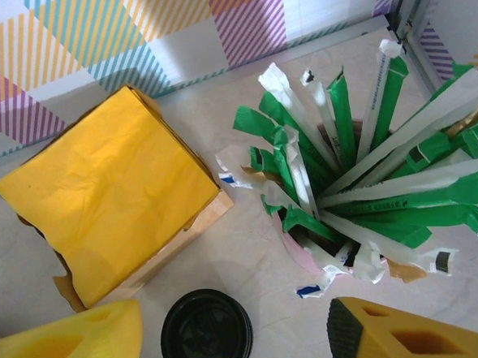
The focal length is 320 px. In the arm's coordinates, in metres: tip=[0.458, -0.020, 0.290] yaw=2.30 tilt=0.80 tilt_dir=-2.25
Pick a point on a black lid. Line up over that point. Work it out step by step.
Black lid: pixel (206, 337)
Going straight down, the gripper lands at: (279, 308)
Error right in the image ~ -0.076 m
Error up in the image ~ -0.028 m
Image right, in the arm's axes = (cos(yaw), sin(yaw)) = (cos(2.30), sin(2.30)) = (-0.666, 0.746)
Image up, in the arm's axes = (-sin(yaw), cos(yaw)) = (-0.746, -0.666)
Move = error right * image right + error up * image up = -0.076 * (-0.666, 0.746) + (-0.028) * (-0.746, -0.666) = (0.072, -0.038) m
Goal = tip + move = (0.458, -0.020) + (0.072, -0.038) = (0.530, -0.058) m
Distance to move = sqrt(0.072**2 + (-0.038)**2) = 0.081 m
Lined up before the move (within 0.02 m)? 0.081 >= 0.02, so no
